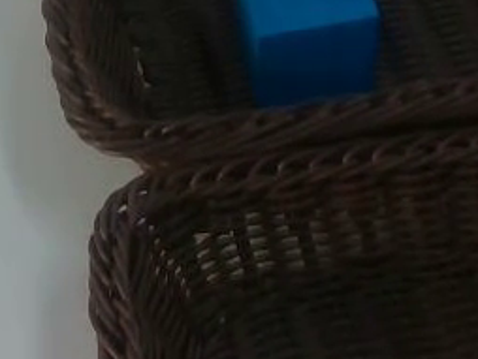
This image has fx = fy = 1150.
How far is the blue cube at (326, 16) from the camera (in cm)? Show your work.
Physical size ~ 5.2 cm
Edges: (244, 31), (375, 8)
Apparent size = sqrt((375 - 244)**2 + (31 - 8)**2) = 133 px
Distance from the camera = focal length * physical size / apparent size = 1150 * 5.2 / 133 = 45.0 cm
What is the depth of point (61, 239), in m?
0.475
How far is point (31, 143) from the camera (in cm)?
51.1
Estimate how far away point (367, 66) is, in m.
0.478
